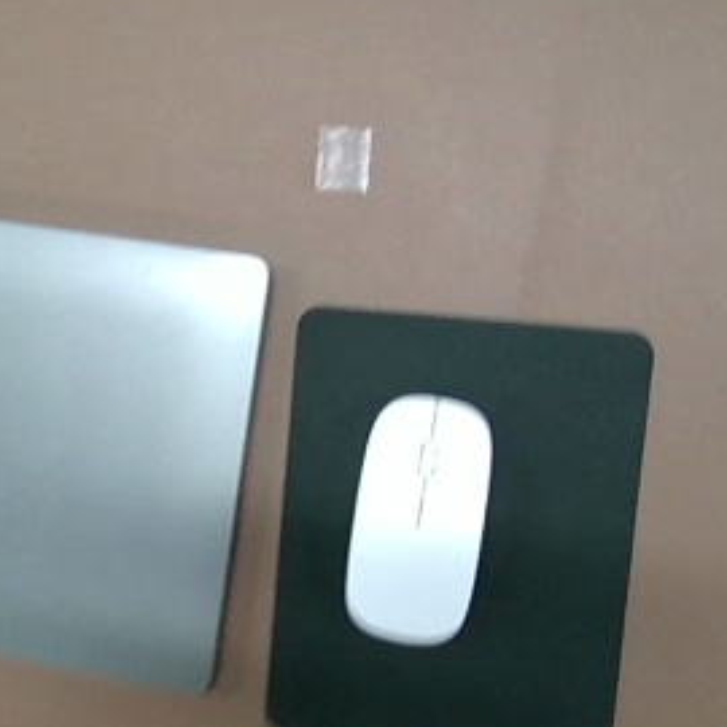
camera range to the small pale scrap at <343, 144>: 0.486 m
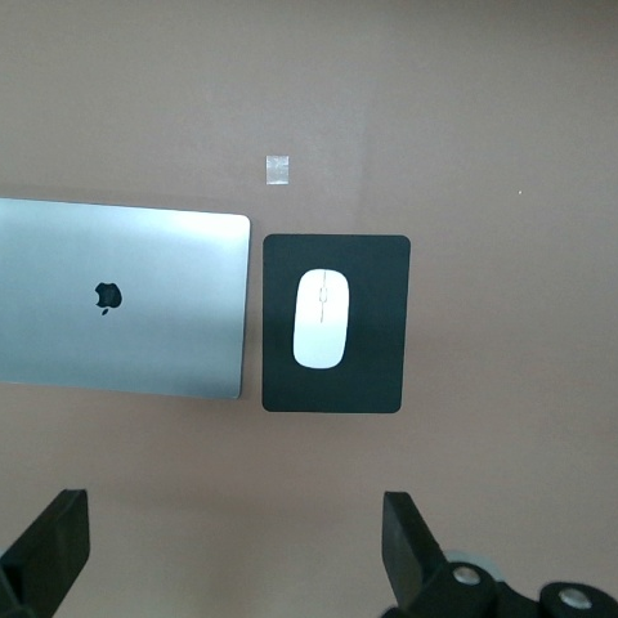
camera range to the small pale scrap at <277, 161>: 0.542 m
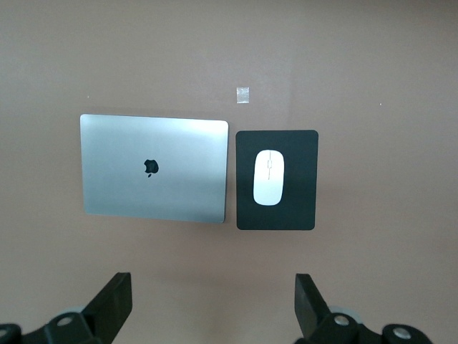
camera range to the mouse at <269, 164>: 0.563 m
